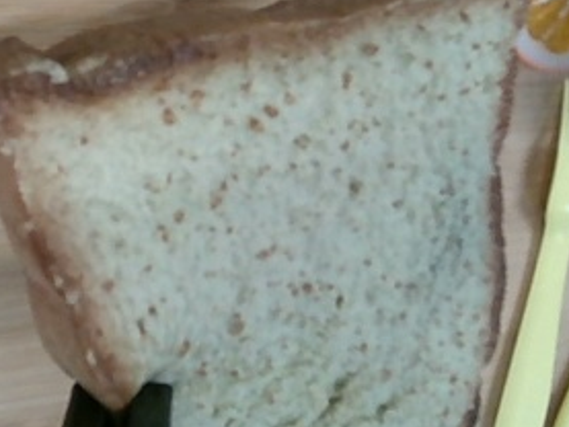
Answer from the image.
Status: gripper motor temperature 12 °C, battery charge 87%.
Q: distance from camera to point [11, 163]? Reply in plain English.
A: The depth at point [11, 163] is 12.7 cm.
Q: What depth would a depth sensor at the camera report for the speckled light-brown bread slice at [276, 241]? Reply in plain English.
A: In camera coordinates, the speckled light-brown bread slice at [276, 241] has a depth of 15.9 cm.
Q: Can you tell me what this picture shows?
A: It shows a close-up of a speckled slice of bread with a brown crust, with a few other objects partly visible around it.
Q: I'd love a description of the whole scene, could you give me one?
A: A pale slice of bread dotted with brown specks and edged with a darker crust fills most of the view, on a light wood-like surface. A pale yellow, handle-like object runs along the right side, and a small orange and white item peeks in at the top right corner. Something black shows at the bottom left, by the crust.
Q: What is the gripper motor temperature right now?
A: The gripper motor temperature is 12 °C.
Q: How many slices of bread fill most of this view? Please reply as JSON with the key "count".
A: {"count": 1}
